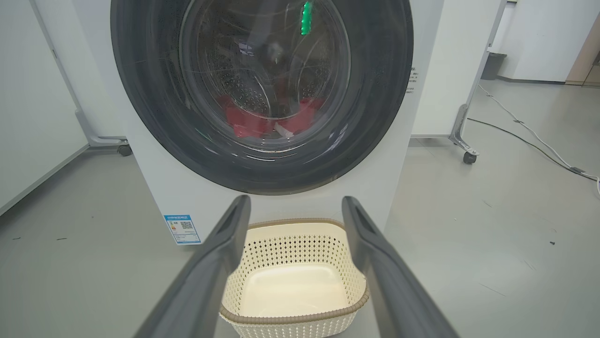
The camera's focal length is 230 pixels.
Let me know the depth of pixel (48, 95).
Answer: That's 868 mm.
nearer the camera? pixel (125, 48) or pixel (110, 153)
Answer: Pixel (125, 48).
Estimate the distance from the camera to pixel (428, 58).
Answer: It's about 404 mm away.
Looking at this photo, what's the depth of pixel (388, 39)?
Answer: Depth: 356 mm.
how far away is pixel (367, 179) from the camera in this shot
Answer: Pixel (367, 179) sits about 546 mm away.
What's the camera's distance to pixel (249, 142)?
Answer: 481 mm, roughly.
What is the direct line distance between pixel (388, 39) and pixel (110, 153)?
Answer: Estimated: 1392 mm.
